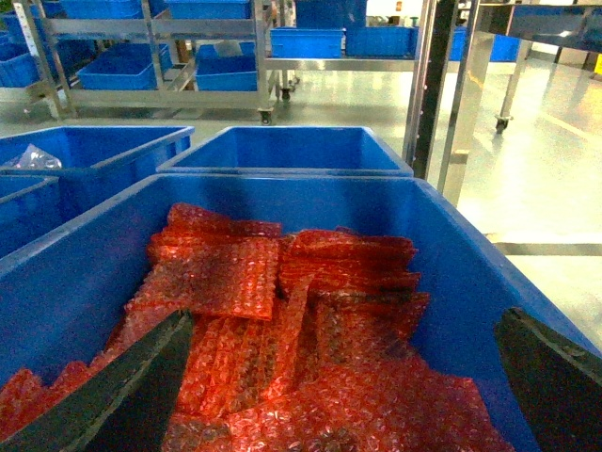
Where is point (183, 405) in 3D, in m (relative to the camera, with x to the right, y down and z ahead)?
(-0.079, 0.110, 0.242)

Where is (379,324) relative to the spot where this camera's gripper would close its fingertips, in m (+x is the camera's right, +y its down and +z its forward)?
(0.063, 0.066, 0.272)

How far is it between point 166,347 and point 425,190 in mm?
396

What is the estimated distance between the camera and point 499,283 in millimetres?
237

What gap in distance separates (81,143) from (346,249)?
2.753 ft

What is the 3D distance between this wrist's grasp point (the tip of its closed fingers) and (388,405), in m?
0.149

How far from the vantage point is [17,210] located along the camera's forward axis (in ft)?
1.362

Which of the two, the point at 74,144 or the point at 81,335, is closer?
the point at 81,335

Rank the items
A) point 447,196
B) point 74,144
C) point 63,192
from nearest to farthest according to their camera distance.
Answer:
point 63,192, point 447,196, point 74,144

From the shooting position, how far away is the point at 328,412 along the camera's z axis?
0.223 metres

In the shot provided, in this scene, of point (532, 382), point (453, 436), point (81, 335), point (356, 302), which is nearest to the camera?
point (532, 382)

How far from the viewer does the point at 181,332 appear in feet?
0.296

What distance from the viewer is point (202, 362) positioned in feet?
0.892

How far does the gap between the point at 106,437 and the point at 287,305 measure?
29.6cm

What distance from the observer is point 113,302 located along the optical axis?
0.360 m

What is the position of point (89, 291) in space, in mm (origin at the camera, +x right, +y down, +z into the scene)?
(-188, 50, 326)

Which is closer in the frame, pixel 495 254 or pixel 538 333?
pixel 538 333

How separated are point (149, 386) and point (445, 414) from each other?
194mm

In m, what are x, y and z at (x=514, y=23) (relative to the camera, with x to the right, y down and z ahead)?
(0.311, -0.315, 0.558)

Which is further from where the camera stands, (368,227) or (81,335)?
(368,227)

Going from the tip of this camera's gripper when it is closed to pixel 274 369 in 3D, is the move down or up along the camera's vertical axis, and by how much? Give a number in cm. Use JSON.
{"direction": "down", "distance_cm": 7.6}

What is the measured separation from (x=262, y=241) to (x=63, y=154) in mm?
760

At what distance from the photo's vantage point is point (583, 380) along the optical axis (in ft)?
0.243

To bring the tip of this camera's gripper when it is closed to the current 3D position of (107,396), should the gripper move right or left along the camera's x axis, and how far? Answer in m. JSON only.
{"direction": "left", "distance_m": 0.044}

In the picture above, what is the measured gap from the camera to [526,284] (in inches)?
9.01

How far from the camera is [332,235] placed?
40.8 centimetres

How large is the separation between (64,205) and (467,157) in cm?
68.7
